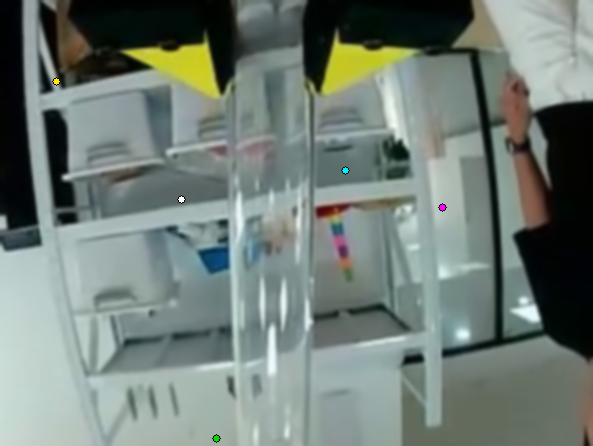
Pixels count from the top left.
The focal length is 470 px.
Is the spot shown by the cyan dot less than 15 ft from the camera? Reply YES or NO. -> YES
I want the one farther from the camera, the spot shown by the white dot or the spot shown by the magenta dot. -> Probably the spot shown by the magenta dot.
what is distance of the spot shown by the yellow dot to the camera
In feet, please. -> 4.6 ft, roughly.
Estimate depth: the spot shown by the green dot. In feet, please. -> The depth is 6.1 ft.
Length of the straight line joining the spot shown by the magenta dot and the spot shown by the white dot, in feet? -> Roughly 7.0 ft.
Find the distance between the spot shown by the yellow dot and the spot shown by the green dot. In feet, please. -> Straight line: 5.2 ft.
